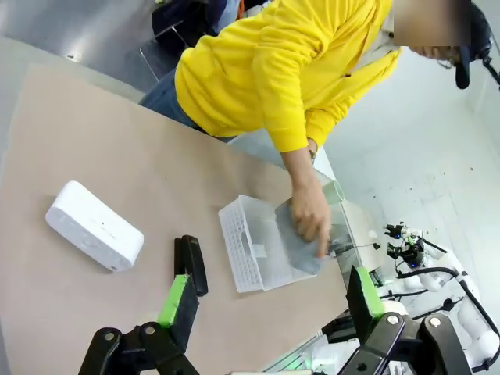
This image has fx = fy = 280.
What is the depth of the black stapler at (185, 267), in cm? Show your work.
Real span ≈ 5.3 cm
Edge pixels: (174, 269), (203, 264)
Span in pixels = sqrt((203 - 174)^2 + (269 - 264)^2) = 29 px
Depth = focal length * real span / span in pixels = 280 * 5.3 / 29 = 51.2 cm
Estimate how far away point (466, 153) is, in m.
3.07
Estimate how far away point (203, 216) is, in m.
0.61
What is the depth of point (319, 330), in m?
0.85
